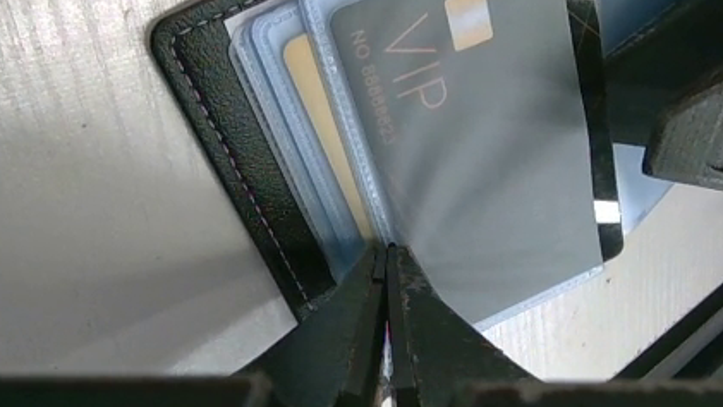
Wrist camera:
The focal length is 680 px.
Prompt: To hold on to the part of the card holder seen at (189,40) with a single half-width crop, which side should I cut away, left or right?
[A] left [B] right
Response: B

Prompt: If a robot told to pick up whichever of the tan credit card seen at (301,62) or the dark grey card seen at (457,57) is on the left grabbed the wrong one, which did it grab?
[A] the dark grey card [B] the tan credit card
Response: A

Prompt: Looking at a see-through print of this image from behind, is the tan credit card seen at (301,62) to the right or left of the dark grey card seen at (457,57)?
[A] right [B] left
Response: A

